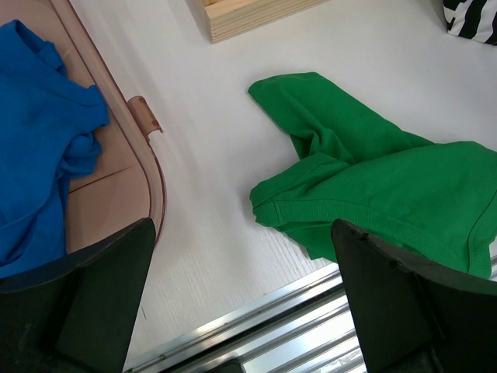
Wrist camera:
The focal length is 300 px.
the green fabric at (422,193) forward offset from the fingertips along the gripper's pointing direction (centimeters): 13.1
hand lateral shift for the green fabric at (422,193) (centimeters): right: 19.2
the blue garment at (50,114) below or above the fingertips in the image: above
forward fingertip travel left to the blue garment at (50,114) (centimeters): 19.1
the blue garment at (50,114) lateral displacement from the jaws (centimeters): left: 21.7
